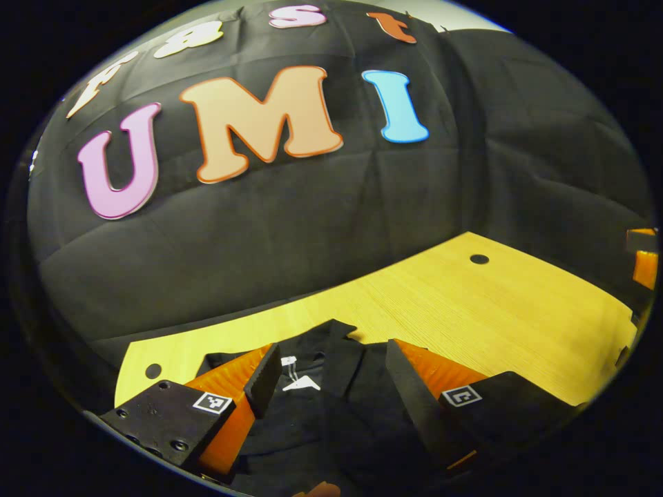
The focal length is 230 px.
Find the depth of the surface at x=251, y=219.
(A) 60.7 in
(B) 9.2 in
(C) 32.4 in
(D) 17.3 in
(D)
The black garment at x=315, y=408 is how far from the wooden table at x=494, y=310?
(A) 45.4 in
(B) 24.2 in
(C) 6.9 in
(D) 12.9 in
(D)
I'd like the distance from the camera to the wooden table at x=494, y=310.
(A) 6.3 in
(B) 11.2 in
(B)
Which object has the greater depth, the black garment at x=315, y=408 or the surface at x=324, y=340?
(A) the surface at x=324, y=340
(B) the black garment at x=315, y=408
(A)
For this image, determine the depth of the surface at x=436, y=402.
(A) 10.9 in
(B) 23.4 in
(C) 2.4 in
(D) 5.1 in
(C)
